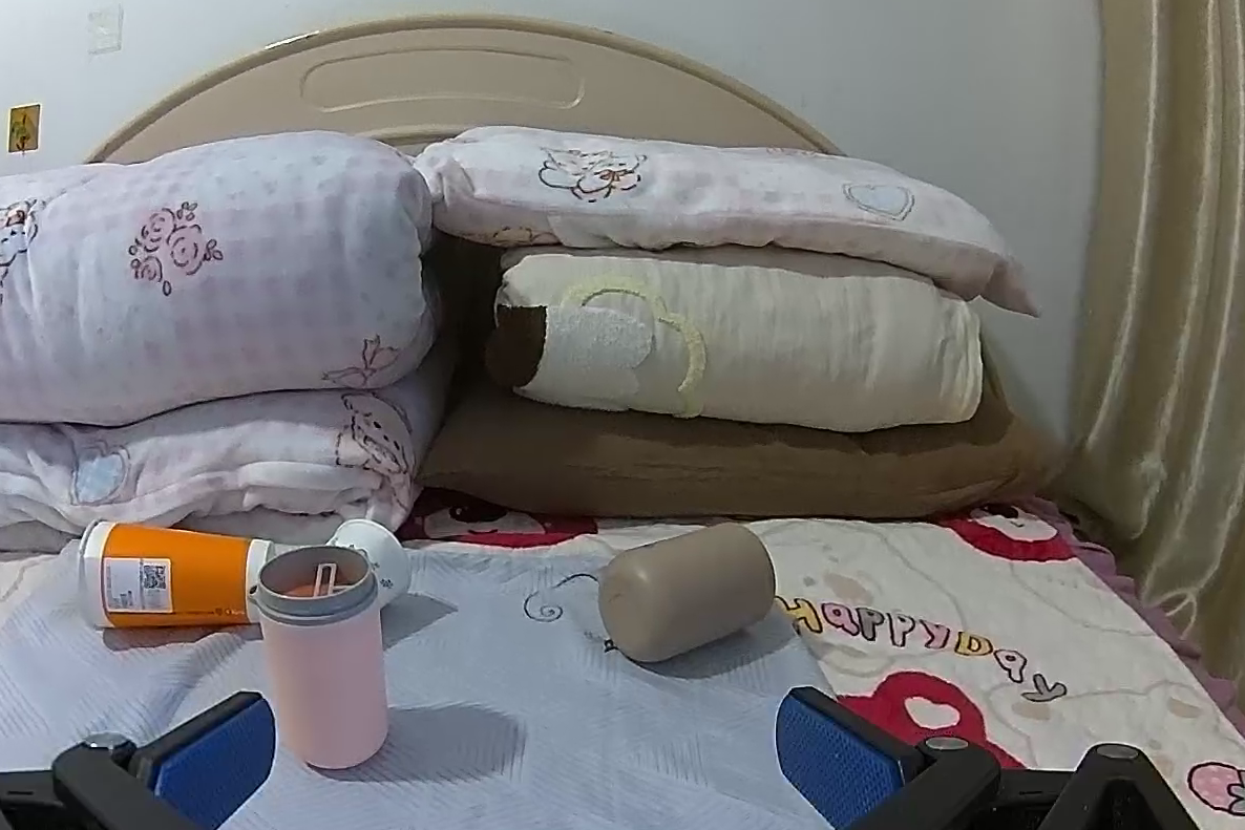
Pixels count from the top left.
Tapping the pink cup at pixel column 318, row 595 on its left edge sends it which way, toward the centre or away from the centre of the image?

toward the centre

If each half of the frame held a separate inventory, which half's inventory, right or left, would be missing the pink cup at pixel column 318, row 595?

right

